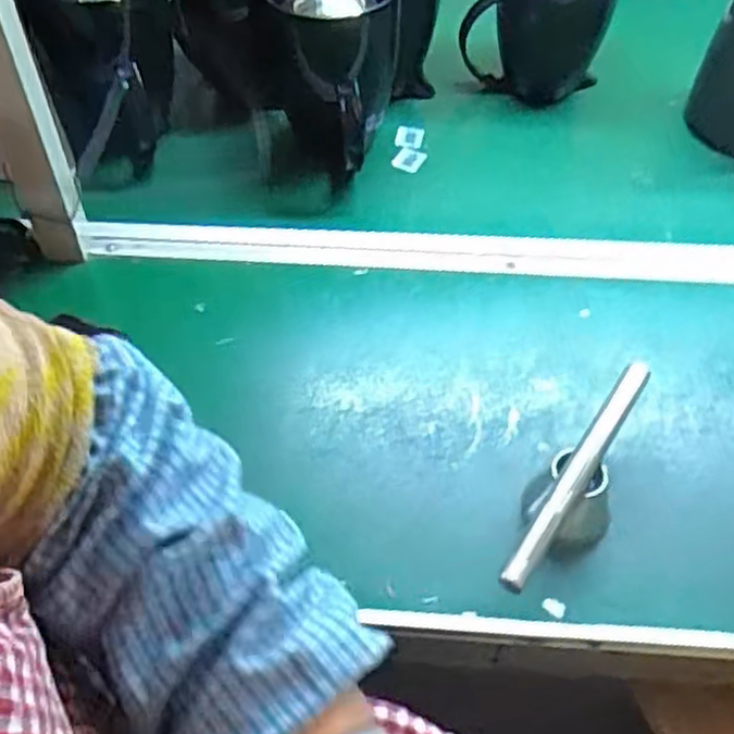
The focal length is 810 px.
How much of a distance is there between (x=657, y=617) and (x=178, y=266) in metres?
0.49

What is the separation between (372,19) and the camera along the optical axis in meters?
0.72

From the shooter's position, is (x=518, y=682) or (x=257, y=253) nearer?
(x=518, y=682)

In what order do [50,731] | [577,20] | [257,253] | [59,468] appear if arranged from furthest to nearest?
1. [577,20]
2. [257,253]
3. [59,468]
4. [50,731]

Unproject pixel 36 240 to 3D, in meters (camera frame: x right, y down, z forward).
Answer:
(-0.303, -0.116, 0.729)

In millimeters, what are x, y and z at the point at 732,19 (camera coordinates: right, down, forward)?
(376, -359, 835)

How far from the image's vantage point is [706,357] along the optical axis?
2.339 feet

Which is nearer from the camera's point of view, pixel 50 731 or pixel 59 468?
pixel 50 731

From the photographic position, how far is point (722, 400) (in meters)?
0.69

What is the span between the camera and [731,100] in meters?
0.82

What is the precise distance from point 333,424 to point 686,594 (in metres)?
0.28

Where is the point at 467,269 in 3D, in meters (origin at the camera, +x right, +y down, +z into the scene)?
(0.094, -0.093, 0.767)

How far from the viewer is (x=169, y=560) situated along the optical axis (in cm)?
34.1

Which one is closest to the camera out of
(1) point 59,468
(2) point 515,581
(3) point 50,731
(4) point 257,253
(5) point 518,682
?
(3) point 50,731

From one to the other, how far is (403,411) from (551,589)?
174 millimetres

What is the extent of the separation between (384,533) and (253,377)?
17.7cm

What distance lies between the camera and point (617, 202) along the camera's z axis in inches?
32.72

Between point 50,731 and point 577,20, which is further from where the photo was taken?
point 577,20

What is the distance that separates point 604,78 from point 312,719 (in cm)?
82.5

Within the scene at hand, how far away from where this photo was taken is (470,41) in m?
0.87

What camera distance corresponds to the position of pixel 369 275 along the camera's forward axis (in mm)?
749

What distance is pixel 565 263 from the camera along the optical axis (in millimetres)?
767

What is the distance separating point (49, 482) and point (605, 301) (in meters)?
0.55
